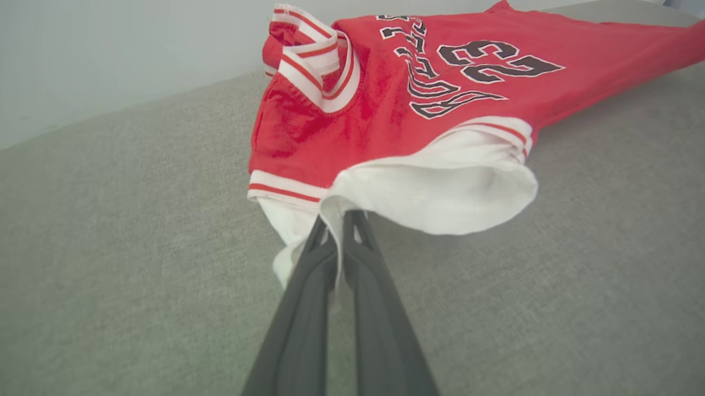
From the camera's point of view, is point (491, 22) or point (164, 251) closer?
point (164, 251)

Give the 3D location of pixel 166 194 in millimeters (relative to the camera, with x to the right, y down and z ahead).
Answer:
(-136, 5, 190)

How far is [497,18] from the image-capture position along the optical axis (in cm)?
33.6

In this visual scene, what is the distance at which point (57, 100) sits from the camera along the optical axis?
396mm

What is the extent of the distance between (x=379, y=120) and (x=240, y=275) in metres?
0.143

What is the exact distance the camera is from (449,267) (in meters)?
0.152

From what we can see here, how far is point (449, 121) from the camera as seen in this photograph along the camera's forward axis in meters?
0.210

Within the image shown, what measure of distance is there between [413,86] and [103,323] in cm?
27.5

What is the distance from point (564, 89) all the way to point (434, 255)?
0.196 meters

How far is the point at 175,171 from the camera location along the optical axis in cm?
20.4

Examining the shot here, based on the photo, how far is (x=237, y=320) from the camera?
0.452ft

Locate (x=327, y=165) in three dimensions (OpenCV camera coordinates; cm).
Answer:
(-1.9, -1.6, 18.9)

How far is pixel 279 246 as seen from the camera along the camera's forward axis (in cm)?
16.2

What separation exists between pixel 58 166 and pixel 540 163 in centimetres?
39.6

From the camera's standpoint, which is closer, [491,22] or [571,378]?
[571,378]

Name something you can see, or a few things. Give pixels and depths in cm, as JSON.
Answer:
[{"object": "striped collar", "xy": [316, 60], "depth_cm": 19.9}]

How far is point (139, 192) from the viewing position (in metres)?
0.193

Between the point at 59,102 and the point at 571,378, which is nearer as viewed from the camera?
the point at 571,378
